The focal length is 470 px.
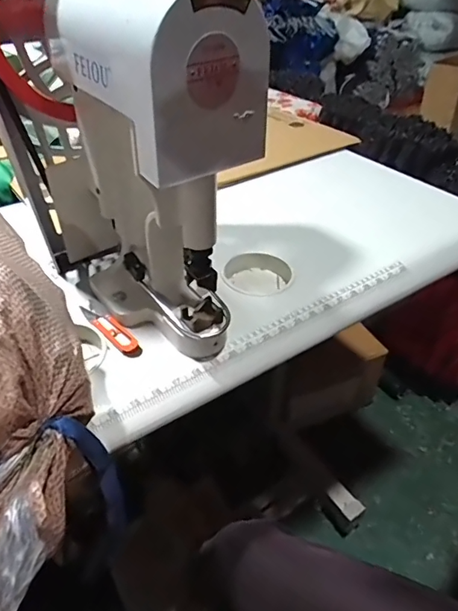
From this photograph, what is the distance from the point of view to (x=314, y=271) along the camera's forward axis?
0.792 m

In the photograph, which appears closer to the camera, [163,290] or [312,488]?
[163,290]

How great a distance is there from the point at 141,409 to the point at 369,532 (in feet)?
2.694

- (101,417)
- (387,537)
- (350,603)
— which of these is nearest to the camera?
(101,417)

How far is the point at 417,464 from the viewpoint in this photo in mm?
1246

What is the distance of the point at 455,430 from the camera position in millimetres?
1345

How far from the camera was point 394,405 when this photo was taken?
4.578ft

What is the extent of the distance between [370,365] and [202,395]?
798 mm

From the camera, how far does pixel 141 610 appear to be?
38.59 inches

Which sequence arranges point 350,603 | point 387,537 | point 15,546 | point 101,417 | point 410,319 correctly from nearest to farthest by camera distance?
point 15,546 → point 101,417 → point 350,603 → point 387,537 → point 410,319

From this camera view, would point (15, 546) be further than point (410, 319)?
No

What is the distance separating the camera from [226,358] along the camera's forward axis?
21.95 inches

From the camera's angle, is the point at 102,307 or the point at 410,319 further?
the point at 410,319

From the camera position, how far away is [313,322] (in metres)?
0.608

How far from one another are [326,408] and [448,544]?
0.369 metres

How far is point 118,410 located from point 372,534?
0.845m

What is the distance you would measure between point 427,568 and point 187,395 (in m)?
0.847

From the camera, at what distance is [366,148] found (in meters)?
1.368

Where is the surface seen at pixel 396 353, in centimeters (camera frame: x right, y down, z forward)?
(46.7, 12.7, 136.6)

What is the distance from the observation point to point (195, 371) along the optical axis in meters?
0.540

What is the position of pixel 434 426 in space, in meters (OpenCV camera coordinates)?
(0.552, 0.320, 1.350)

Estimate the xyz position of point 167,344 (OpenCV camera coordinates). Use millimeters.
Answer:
(-74, 45, 565)

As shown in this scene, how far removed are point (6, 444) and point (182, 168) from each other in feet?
0.812
